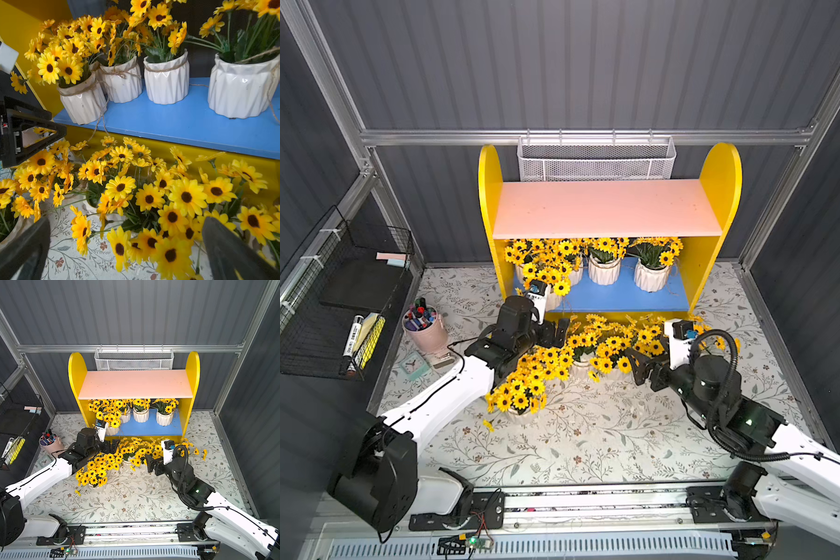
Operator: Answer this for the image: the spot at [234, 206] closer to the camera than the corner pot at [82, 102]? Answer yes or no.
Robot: yes
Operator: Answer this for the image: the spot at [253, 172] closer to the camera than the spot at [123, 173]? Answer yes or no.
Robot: yes
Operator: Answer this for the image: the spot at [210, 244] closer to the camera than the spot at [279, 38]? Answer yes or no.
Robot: yes
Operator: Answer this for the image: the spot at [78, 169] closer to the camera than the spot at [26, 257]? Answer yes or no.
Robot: no
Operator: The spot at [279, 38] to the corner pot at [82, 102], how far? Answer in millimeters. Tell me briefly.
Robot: roughly 329 millimetres
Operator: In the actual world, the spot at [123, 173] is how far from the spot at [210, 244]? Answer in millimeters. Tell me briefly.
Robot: Best guess: 184 millimetres.
